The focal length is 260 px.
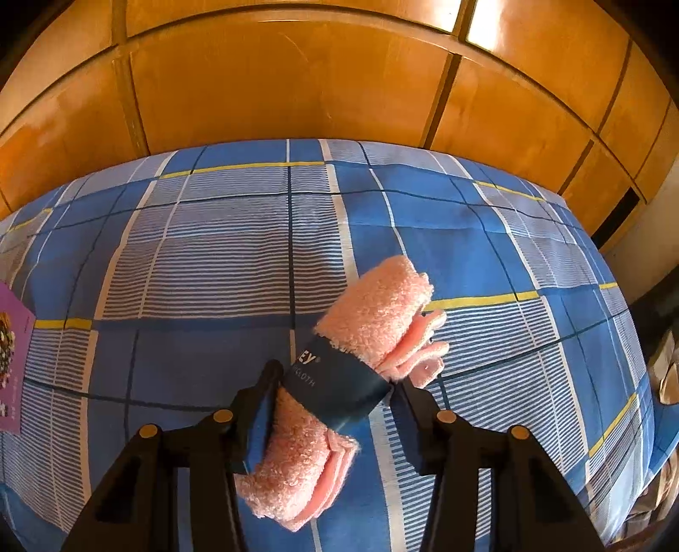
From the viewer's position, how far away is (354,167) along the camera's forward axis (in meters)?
0.229

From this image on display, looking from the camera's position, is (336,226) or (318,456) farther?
(336,226)

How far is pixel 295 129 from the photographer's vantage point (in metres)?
0.268

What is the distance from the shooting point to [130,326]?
12.3 cm

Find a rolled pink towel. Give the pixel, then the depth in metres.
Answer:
(374,310), 0.102 metres

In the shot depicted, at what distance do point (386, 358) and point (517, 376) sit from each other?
0.380ft

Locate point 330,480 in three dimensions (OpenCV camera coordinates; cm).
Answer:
(-0.1, 7.3, 8.5)

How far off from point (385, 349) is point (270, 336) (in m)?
0.065

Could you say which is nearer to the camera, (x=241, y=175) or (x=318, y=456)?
(x=318, y=456)

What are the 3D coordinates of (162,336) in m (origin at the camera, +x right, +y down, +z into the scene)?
(-0.096, 0.023, 0.124)

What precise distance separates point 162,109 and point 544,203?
53.4 cm

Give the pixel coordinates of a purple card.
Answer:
(13, 361)

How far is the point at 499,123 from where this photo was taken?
0.263 m

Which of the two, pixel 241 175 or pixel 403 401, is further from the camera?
pixel 241 175

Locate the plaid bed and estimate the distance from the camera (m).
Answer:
(212, 255), 0.157 m

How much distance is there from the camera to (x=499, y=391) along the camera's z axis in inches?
5.23

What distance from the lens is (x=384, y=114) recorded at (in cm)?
26.2

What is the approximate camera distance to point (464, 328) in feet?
0.504

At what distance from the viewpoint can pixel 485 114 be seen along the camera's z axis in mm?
254

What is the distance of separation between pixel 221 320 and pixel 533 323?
0.732 ft
